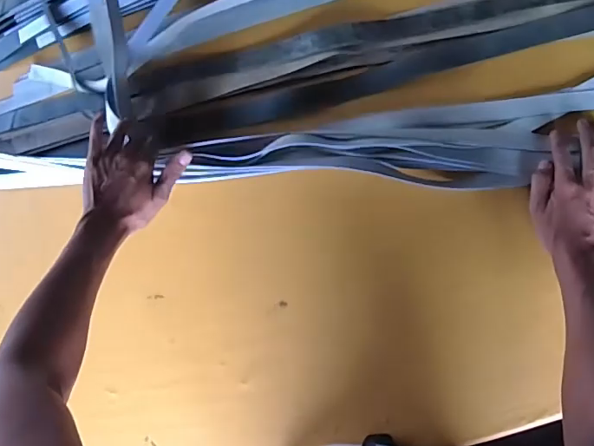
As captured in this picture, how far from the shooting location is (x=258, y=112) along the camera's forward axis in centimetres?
62.1

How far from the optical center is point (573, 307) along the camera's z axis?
0.480 meters

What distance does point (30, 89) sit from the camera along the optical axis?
0.724 metres

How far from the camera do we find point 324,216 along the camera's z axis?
0.610 m

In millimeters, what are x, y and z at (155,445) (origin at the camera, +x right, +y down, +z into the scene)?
(-185, 296, 645)

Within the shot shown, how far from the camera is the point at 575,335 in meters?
0.462

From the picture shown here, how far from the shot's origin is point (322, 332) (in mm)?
613

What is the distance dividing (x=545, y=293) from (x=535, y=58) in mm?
279

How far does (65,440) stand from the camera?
30.6 cm

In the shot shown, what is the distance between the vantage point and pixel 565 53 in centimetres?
56.3

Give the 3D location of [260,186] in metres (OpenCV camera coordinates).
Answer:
(-0.042, -0.042, 0.620)

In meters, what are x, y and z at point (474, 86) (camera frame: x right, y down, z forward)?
(0.207, -0.156, 0.582)

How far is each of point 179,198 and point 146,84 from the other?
176mm

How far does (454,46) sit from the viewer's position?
0.593 m
